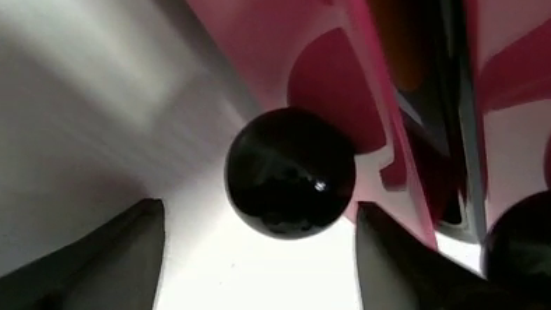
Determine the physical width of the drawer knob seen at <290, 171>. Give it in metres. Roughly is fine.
0.03 meters

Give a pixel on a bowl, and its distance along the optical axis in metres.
no bowl in this image

